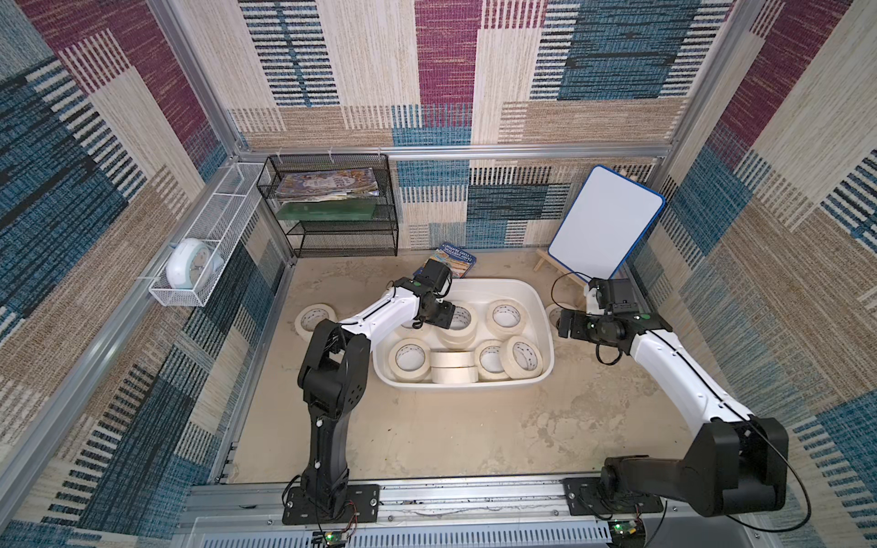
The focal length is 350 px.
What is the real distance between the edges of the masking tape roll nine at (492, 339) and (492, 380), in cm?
11.3
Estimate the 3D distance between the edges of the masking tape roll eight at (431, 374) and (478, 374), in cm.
11.7
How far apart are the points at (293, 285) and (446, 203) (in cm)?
57.7
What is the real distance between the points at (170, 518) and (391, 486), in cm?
45.1
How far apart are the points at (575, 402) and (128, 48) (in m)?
1.211
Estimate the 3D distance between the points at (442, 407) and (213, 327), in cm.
60.4
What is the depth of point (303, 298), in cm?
112.7
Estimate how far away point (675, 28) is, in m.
0.769
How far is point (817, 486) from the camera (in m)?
0.628
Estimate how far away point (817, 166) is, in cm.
61.1
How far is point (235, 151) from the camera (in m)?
0.934
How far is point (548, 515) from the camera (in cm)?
74.3
